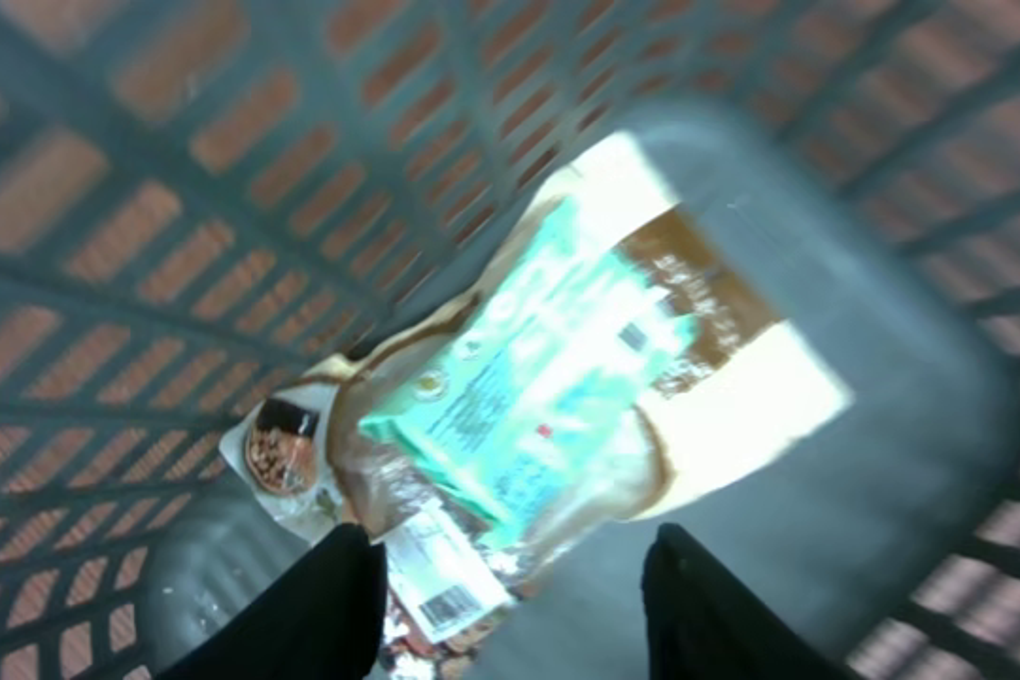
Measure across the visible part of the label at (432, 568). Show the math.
True size ~ 5.0 cm
Opposite edges: (400, 523), (473, 624)
Size in pixels = sqrt((473 - 400)**2 + (624 - 523)**2) = 125 px
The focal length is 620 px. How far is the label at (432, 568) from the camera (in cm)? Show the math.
Depth = focal length * true size / size in pixels = 620 * 5.0 / 125 = 24.8 cm
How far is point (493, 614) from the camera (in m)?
0.247
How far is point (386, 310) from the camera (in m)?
0.264
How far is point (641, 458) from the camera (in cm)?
26.4
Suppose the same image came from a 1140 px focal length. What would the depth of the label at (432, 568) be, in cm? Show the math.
Depth = focal length * true size / size in pixels = 1140 * 5.0 / 125 = 45.6 cm
